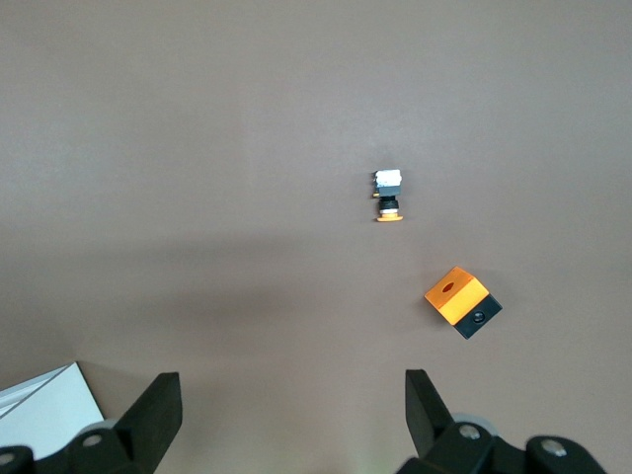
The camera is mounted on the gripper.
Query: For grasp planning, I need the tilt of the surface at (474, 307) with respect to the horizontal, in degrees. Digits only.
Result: 3
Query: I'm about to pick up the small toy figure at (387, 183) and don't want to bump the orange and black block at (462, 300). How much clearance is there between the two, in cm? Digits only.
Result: 12
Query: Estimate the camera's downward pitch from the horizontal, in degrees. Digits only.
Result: 81
